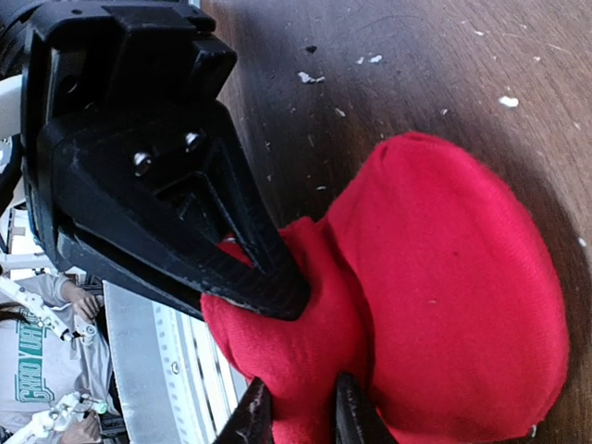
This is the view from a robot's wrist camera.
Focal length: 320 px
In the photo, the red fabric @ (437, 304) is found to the right of the gripper.
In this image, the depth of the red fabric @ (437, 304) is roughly sixty-eight millimetres.
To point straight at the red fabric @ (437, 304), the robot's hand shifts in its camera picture up.
